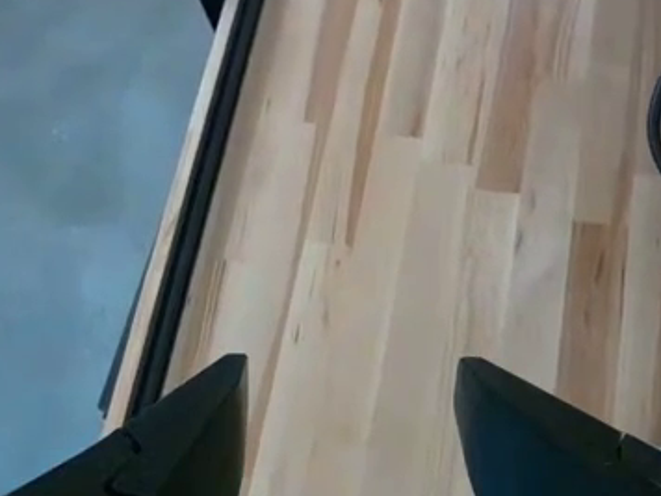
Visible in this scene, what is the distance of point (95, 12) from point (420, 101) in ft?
5.249

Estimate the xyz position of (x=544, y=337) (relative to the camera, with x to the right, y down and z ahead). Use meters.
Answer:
(0.171, 0.072, 0.484)

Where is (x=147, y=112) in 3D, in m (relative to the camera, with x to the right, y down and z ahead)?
(-0.512, -0.377, 1.683)

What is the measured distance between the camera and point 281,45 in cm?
61.7

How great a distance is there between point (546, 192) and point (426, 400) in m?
0.206

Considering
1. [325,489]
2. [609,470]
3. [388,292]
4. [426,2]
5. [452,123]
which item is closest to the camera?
[609,470]

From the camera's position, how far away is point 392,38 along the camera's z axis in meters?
0.600

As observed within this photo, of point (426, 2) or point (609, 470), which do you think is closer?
point (609, 470)

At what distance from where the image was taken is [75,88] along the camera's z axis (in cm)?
175.0

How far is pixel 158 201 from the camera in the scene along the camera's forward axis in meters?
1.587

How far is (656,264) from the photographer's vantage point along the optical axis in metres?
0.490

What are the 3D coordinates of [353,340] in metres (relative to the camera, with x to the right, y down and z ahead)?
(0.019, 0.079, 0.505)

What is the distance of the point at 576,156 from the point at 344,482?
1.108 ft

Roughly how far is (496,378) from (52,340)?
1.601 m

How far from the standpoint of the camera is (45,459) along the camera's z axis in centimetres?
140.1

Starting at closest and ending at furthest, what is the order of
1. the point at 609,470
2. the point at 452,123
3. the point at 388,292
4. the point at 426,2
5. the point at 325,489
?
1. the point at 609,470
2. the point at 325,489
3. the point at 388,292
4. the point at 452,123
5. the point at 426,2

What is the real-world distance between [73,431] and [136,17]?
119.7 centimetres

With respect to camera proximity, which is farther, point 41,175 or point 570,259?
point 41,175

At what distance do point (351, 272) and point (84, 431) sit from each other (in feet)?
3.803

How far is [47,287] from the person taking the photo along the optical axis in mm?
1552

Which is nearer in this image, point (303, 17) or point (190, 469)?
point (190, 469)

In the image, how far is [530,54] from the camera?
1.874 ft

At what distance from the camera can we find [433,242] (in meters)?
0.524
